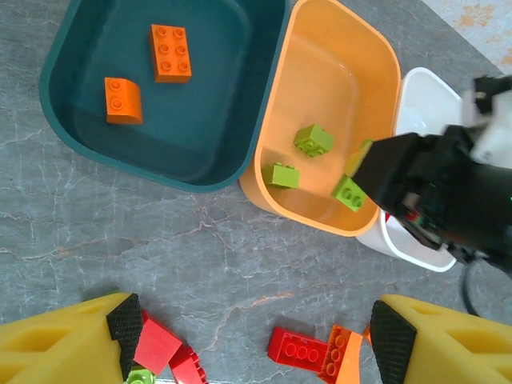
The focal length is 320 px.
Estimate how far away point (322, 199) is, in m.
0.387
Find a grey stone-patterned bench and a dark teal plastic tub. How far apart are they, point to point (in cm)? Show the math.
Grey stone-patterned bench: pixel (199, 240), depth ≈ 31.6 cm
Dark teal plastic tub: pixel (224, 96), depth ≈ 33.8 cm
Offset across the image ≈ 15.3 cm
Depth offset = 33.8 - 31.6 = 2.2 cm
Straight-line distance = √(offset across the image² + depth offset²) = √(15.3² + 2.2²) = 15.5 cm
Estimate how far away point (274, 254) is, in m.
0.355
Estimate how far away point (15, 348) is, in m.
0.065
